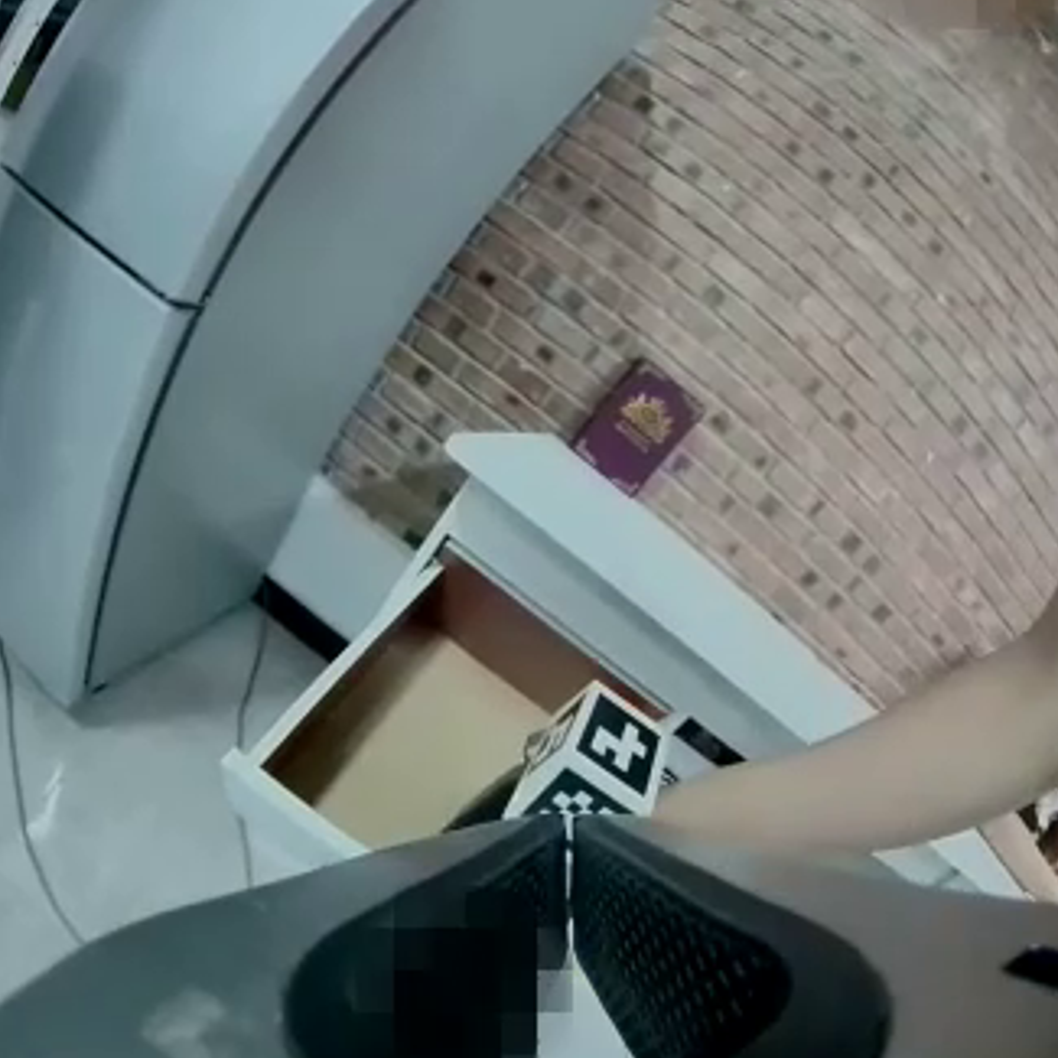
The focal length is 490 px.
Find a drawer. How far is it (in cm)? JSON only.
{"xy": [428, 711], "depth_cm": 51.2}
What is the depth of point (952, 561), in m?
0.94
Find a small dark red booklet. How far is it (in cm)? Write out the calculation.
Position in the image: (646, 421)
Edge pixels: (607, 401), (669, 453)
Size in the image = sqrt((669 - 607)^2 + (453 - 401)^2) = 81 px
True size: about 15.3 cm
Distance from the camera = focal length * true size / size in the image = 490 * 15.3 / 81 = 92.6 cm
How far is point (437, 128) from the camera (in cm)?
49.7
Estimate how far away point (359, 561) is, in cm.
106.7
